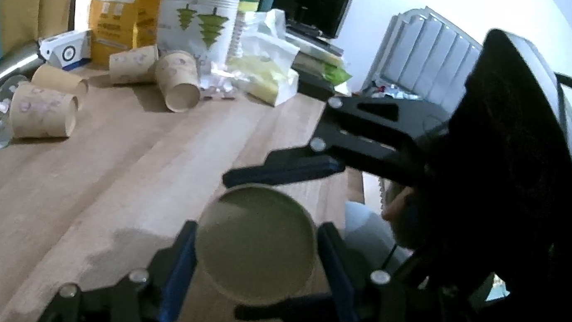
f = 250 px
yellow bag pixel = <126, 4>
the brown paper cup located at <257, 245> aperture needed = 5.1 centimetres
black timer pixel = No black timer in view
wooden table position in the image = <93, 195>
